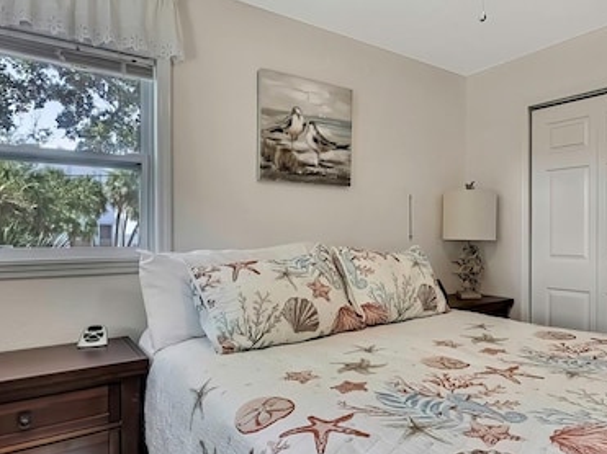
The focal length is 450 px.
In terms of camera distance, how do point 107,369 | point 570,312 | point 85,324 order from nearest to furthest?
point 107,369 < point 85,324 < point 570,312

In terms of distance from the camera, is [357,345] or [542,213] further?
[542,213]

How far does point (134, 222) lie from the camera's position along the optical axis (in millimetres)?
2332

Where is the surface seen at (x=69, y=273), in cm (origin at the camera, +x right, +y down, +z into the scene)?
(-97, 20, 211)

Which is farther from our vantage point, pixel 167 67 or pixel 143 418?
pixel 167 67

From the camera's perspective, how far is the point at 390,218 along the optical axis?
3047 millimetres

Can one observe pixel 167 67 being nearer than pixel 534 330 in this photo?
No

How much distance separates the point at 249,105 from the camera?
2.55m

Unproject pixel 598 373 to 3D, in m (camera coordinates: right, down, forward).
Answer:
(0.92, 0.46, 1.26)

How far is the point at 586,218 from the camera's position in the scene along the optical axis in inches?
103

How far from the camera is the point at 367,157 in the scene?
296 cm

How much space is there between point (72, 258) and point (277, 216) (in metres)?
1.00

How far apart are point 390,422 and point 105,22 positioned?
2079 mm

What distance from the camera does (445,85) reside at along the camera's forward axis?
335 cm

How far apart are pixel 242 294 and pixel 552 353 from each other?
1201mm

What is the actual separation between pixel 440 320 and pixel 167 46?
6.17 ft

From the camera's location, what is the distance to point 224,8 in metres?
2.51

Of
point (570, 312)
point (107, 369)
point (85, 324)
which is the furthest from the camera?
point (570, 312)

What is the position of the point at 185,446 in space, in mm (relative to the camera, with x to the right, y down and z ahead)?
(-344, 670, 1420)

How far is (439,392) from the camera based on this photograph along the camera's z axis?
119 centimetres

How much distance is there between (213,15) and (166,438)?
2015mm

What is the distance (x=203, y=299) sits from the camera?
1.82 meters

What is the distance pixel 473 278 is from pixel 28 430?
8.82 ft
